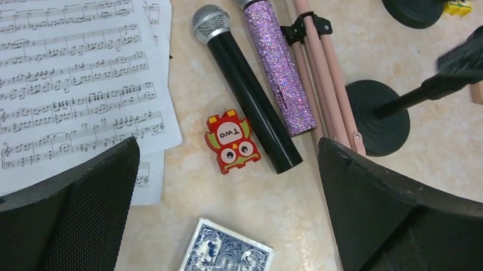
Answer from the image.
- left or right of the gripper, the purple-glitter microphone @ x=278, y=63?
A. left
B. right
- B
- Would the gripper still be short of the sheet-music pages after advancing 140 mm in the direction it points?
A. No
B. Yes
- B
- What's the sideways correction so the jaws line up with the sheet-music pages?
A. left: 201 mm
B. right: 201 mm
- A
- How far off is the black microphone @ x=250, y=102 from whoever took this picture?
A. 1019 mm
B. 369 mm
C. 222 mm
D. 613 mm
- B
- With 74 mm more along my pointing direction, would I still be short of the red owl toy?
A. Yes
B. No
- A
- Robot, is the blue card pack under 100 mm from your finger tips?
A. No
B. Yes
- A
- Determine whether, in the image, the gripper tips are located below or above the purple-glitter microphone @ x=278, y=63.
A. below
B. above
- A
